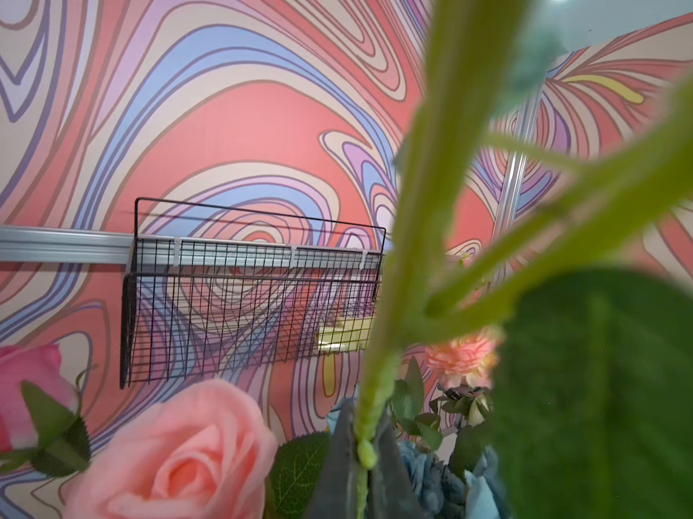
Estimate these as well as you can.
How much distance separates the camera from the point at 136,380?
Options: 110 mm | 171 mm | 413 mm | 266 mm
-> 413 mm
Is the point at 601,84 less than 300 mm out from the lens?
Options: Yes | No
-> No
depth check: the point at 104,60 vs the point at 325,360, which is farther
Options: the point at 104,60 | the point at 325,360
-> the point at 325,360
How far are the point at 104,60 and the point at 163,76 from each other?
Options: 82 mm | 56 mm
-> 56 mm
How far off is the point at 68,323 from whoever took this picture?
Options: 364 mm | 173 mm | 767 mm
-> 364 mm
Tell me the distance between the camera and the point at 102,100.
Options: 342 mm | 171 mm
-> 342 mm
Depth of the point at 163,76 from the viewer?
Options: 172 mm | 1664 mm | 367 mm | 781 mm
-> 367 mm
